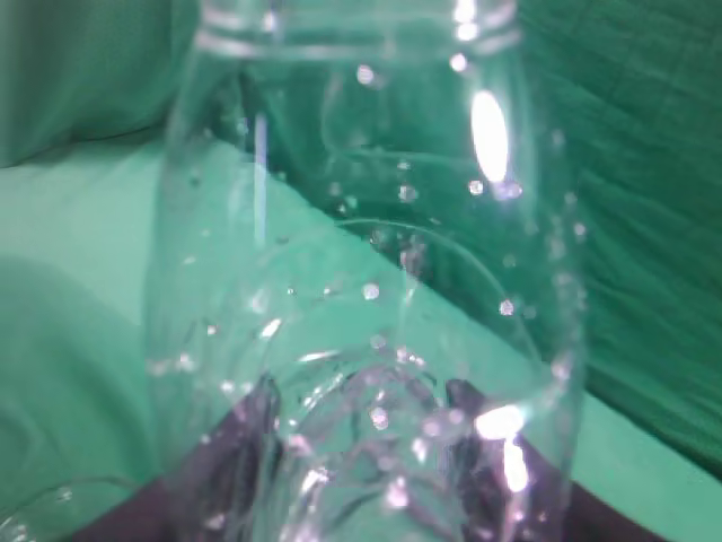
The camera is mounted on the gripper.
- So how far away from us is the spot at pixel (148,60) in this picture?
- About 59.7 cm.
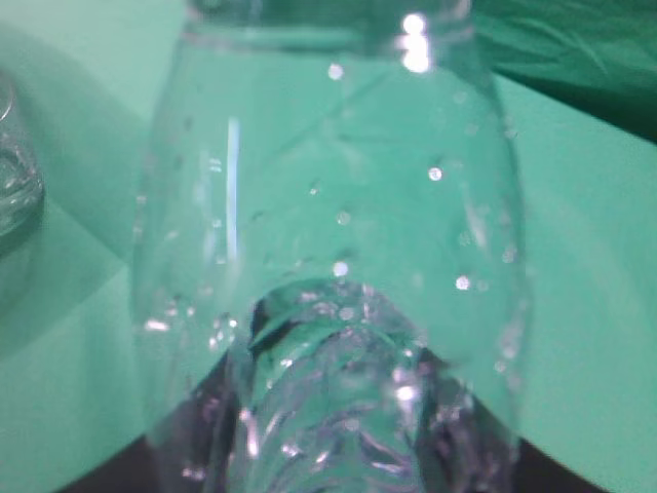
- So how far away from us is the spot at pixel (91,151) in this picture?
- About 38.4 cm.
